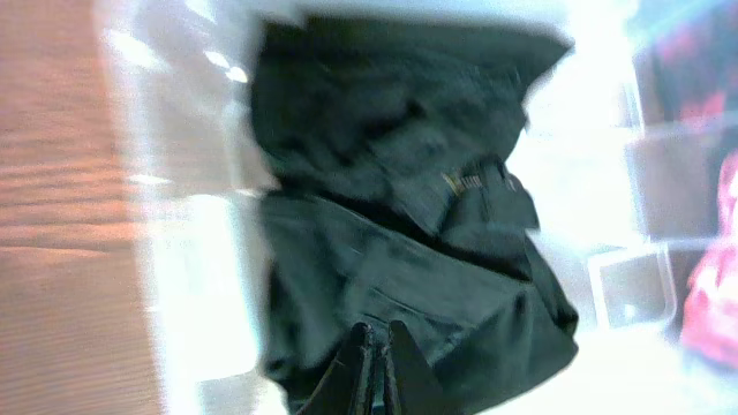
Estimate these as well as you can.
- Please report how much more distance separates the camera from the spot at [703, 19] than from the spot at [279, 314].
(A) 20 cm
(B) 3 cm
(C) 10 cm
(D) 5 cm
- C
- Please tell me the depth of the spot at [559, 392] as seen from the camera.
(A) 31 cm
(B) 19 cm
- A
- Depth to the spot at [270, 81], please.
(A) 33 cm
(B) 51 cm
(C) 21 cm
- C
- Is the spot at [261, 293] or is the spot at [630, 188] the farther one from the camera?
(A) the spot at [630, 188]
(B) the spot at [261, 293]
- A
